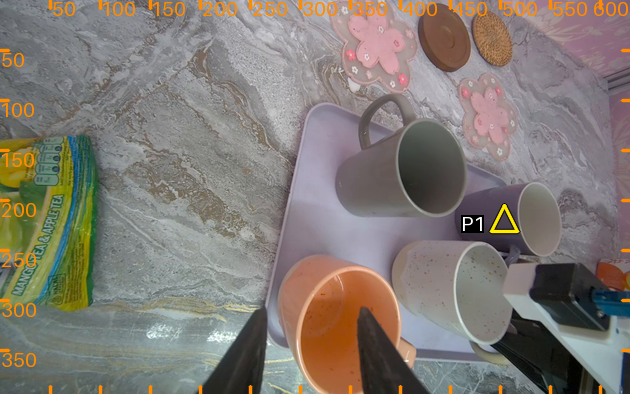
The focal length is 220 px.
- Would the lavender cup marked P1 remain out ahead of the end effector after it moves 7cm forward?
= Yes.
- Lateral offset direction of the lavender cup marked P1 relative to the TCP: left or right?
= right
